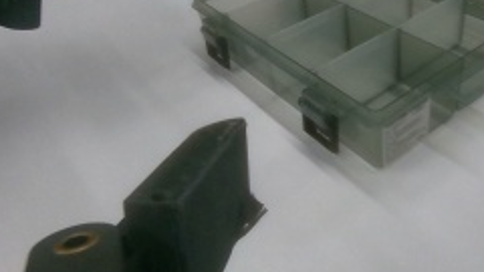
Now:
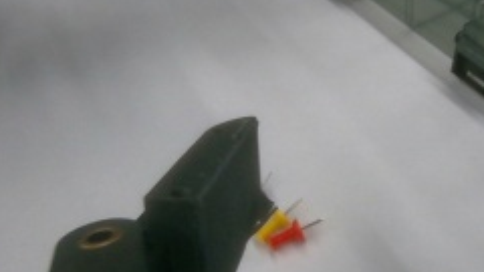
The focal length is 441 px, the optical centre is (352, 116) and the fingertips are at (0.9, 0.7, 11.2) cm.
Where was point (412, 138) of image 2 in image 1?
[268, 192]
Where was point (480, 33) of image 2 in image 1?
[314, 97]
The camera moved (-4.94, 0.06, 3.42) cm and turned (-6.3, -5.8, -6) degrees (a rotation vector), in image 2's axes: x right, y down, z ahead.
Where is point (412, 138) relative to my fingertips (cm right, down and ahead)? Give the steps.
Same point in image 1: (268, 192)
Lens distortion: small
Without the rotation = (268, 192) rotated by (6.3, 5.8, 6) degrees = (309, 136)
Parallax in x = 309 - 412 = -103 px
Pixels from centre = 309 - 352 = -43 px
Depth = (focal length × move right - pixels from centre × move ahead) / parallax = (441 × (-4.94) - (-43) × 3.42) / (-103) = (-2178.54 - (-147.06)) / (-103) = -2031.48 / (-103) = 19.7 cm
Right of the camera = (x - centre x) × depth / focal length = (412 - 352) × 19.7 / 441 = 2.7 cm
Down from the camera = (y - centre y) × depth / focal length = (138 - 116) × 19.7 / 441 = 1.0 cm
From the fingertips = (right, down, depth) - fingertips = (2.7, 1.0, 19.7) - (0.9, 0.7, 11.2) = (1.8, 0.3, 8.5) cm
Between the fingers? no
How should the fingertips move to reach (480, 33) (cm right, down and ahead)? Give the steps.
Same point in image 1: (314, 97)
Lens distortion: small
Without the rotation = (314, 97) rotated by (6.3, 5.8, 6) degrees = (363, 47)
Parallax in x = 363 - 480 = -117 px
Pixels from centre = 363 - 352 = 11 px
Depth = (focal length × move right - pixels from centre × move ahead) / parallax = (441 × (-4.94) - 11 × 3.42) / (-117) = (-2178.54 - 37.62) / (-117) = -2216.16 / (-117) = 18.9 cm
Right of the camera = (x - centre x) × depth / focal length = (480 - 352) × 18.9 / 441 = 5.5 cm
Down from the camera = (y - centre y) × depth / focal length = (33 - 116) × 18.9 / 441 = -3.6 cm
From the fingertips = (right, down, depth) - fingertips = (5.5, -3.6, 18.9) - (0.9, 0.7, 11.2) = (4.6, -4.3, 7.7) cm
Between the fingers? no
